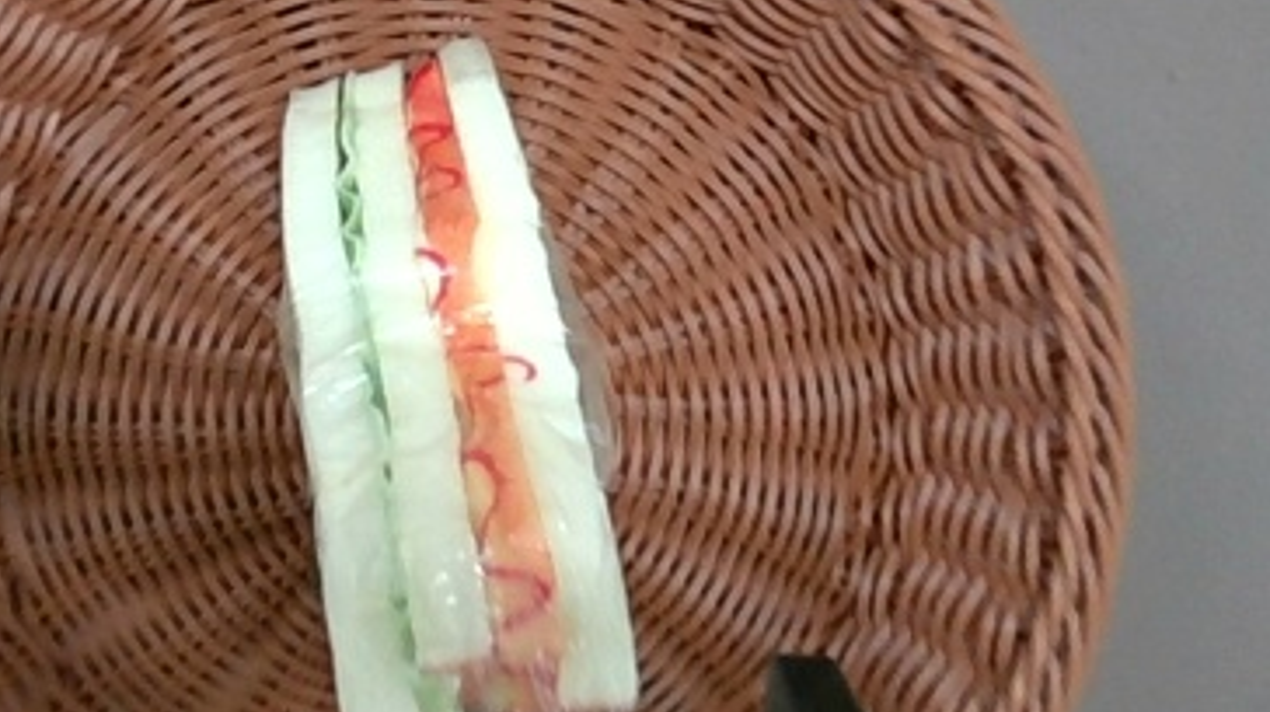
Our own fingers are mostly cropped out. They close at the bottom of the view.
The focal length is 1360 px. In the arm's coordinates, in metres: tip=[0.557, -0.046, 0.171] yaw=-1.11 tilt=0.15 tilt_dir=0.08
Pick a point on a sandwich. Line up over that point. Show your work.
Sandwich: at (451, 403)
Spot straight below the gripper: (381, 556)
Gap right in the picture: about 0.012 m
Gap up in the picture: about 0.023 m
Picture right, in the arm's axes = (cos(yaw), sin(yaw)) = (cos(-1.11), sin(-1.11)) = (0.445, -0.896)
Picture up, in the arm's axes = (-sin(yaw), cos(yaw)) = (0.896, 0.445)
Move = gap right * picture right + gap up * picture up = 0.012 * (0.445, -0.896) + 0.023 * (0.896, 0.445) = (0.026, -0.001) m
Target = tip + move = (0.557, -0.046) + (0.026, -0.001) = (0.583, -0.047) m
Distance to move = sqrt(0.026^2 + (-0.001)^2) = 0.026 m
Lined up before the move (within 0.02 m)? 0.026 >= 0.02, so no
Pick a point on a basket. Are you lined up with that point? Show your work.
Basket: at (50, 89)
Spot straight below the gripper: (381, 556)
Gap right in the picture: about -0.074 m
Gap up in the picture: about 0.086 m
Picture right, in the arm's axes = (cos(yaw), sin(yaw)) = (cos(-1.11), sin(-1.11)) = (0.445, -0.896)
Picture up, in the arm's axes = (-sin(yaw), cos(yaw)) = (0.896, 0.445)
Move = gap right * picture right + gap up * picture up = -0.074 * (0.445, -0.896) + 0.086 * (0.896, 0.445) = (0.044, 0.105) m
Target = tip + move = (0.557, -0.046) + (0.044, 0.105) = (0.601, 0.059) m
Distance to move = sqrt(0.044^2 + 0.105^2) = 0.114 m
Lined up (within 0.02 m)? 0.114 >= 0.02, so no
